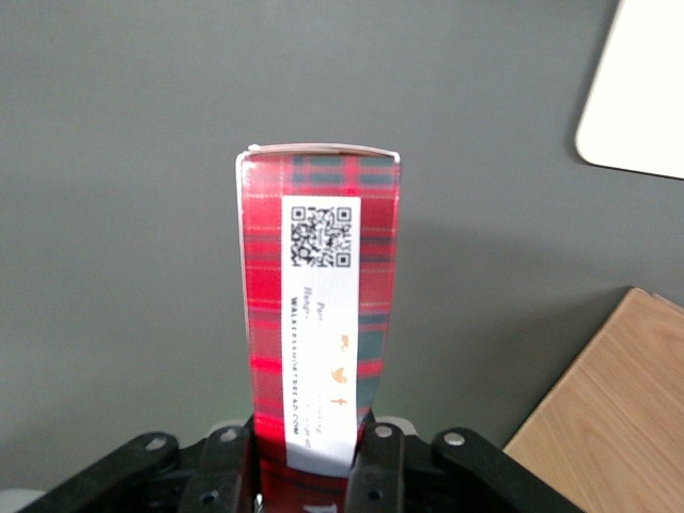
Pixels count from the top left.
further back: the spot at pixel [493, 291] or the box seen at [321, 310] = spot at pixel [493, 291]
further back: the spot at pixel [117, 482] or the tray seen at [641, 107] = tray seen at [641, 107]
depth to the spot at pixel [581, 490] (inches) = 19.7
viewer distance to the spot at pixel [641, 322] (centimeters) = 53.7
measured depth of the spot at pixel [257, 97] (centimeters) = 52.8
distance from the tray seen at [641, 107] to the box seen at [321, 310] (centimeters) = 57.8
